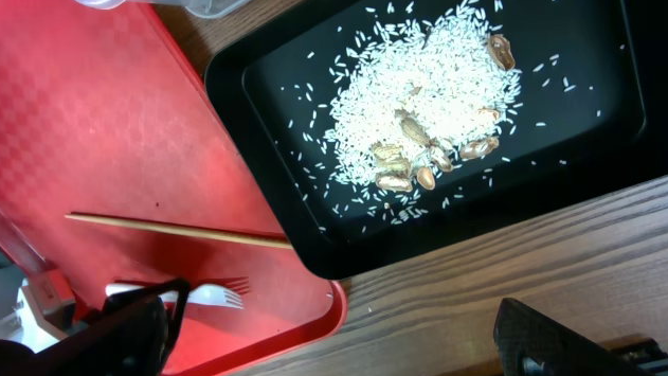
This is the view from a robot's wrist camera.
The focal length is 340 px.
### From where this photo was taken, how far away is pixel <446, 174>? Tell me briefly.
26.5 centimeters from the camera.

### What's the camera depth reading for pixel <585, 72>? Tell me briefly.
22.7 centimeters from the camera.

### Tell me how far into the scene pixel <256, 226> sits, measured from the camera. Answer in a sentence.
I'd estimate 30.9 centimeters.

